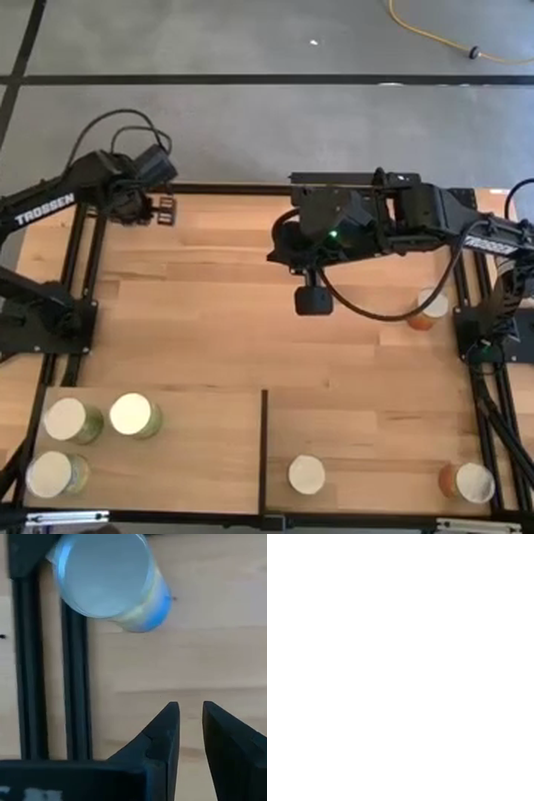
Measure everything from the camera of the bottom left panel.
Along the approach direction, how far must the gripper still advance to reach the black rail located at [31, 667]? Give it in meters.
Approx. 0.145 meters
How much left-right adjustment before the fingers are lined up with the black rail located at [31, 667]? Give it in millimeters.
156 millimeters to the left
